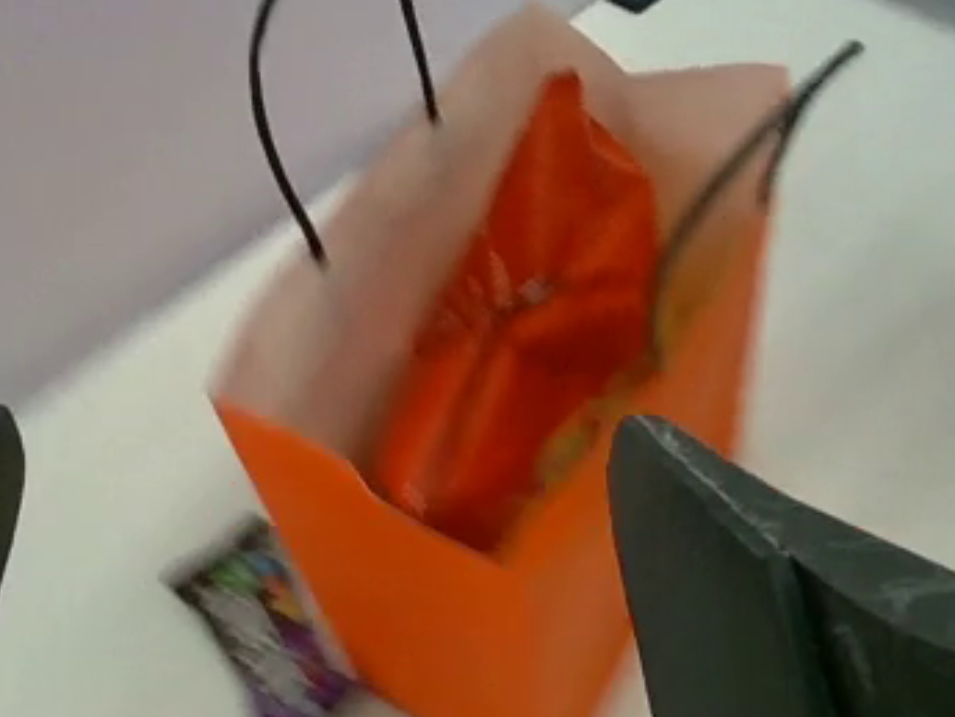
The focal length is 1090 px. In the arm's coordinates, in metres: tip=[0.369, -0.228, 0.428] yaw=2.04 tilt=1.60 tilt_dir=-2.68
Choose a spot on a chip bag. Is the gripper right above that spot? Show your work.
Chip bag: at (521, 305)
Spot straight below the gripper: below the image
Offset right in the image ≈ 0.034 m
Offset up in the image ≈ 0.149 m
Image right, in the arm's axes = (cos(yaw), sin(yaw)) = (cos(2.04), sin(2.04)) = (-0.452, 0.892)
Image up, in the arm's axes = (-sin(yaw), cos(yaw)) = (-0.892, -0.452)
Move = offset right · image right + offset up · image up = 0.034 · (-0.452, 0.892) + 0.149 · (-0.892, -0.452) = (-0.148, -0.037) m
Target = tip + move = (0.369, -0.228) + (-0.148, -0.037) = (0.221, -0.265) m
Distance to move = √((-0.148)² + (-0.037)²) = 0.153 m
Lined up (within 0.02 m)? 0.153 ≥ 0.02, so no
